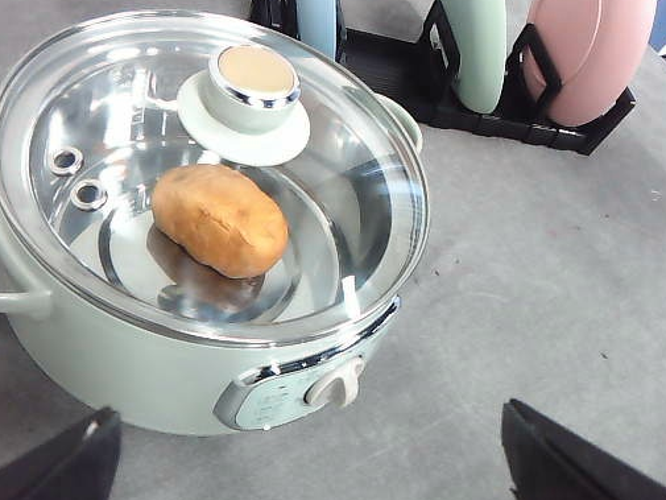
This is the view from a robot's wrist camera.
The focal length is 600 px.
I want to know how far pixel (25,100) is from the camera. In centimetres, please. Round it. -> 32 cm
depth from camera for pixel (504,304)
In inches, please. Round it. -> 21 in
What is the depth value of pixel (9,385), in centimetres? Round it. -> 36 cm
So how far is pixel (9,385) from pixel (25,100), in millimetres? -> 171 mm
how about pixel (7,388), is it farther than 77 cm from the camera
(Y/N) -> N
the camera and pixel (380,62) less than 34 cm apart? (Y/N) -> N
